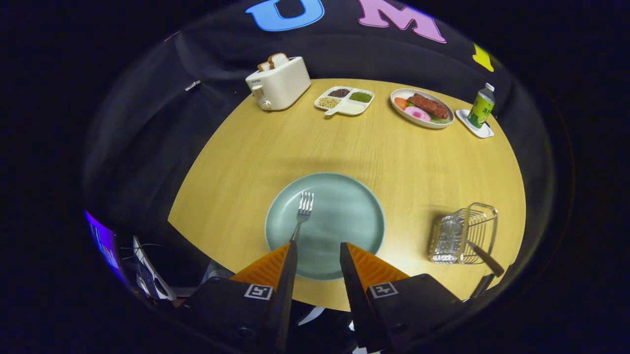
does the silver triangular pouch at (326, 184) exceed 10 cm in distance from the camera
not in view
At which pixel can you see the pale green plate, and how far away, in centimetres?
(344, 206), 27.4 cm
Report the point-to-point distance between the point at (297, 242) and the point at (285, 162).
approximately 20.0 cm
how far away is the point at (197, 115) from the camera in this shot
approximately 62.4 cm
Find a metal fork. Give the pixel, then the depth in centimetres.
(302, 210), 28.0 cm
Where in the image do you see a white toaster, and how far from the camera (in centimetres)?
(278, 82), 36.4 cm
